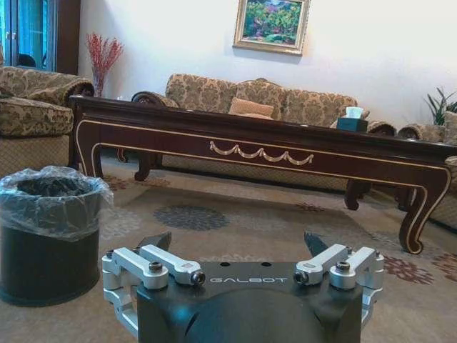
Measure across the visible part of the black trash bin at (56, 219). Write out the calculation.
Physical size ≈ 36.1 cm
Opposite edges: (56, 167), (56, 304)
Size in the image = 304 - 167 = 137 px
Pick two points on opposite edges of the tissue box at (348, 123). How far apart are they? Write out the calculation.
Physical size ≈ 16.6 cm
Opposite edges: (337, 122), (367, 126)
Size in the image = sqrt((367 - 337)^2 + (126 - 122)^2) = 30 px
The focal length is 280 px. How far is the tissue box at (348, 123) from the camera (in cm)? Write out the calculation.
Distance = focal length * physical size / size in the image = 280 * 16.6 / 30 = 154.9 cm
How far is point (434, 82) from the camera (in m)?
3.141
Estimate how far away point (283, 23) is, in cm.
312.6
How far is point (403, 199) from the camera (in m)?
2.177
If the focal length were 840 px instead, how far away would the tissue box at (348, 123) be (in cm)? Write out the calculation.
Distance = focal length * physical size / size in the image = 840 * 16.6 / 30 = 464.8 cm
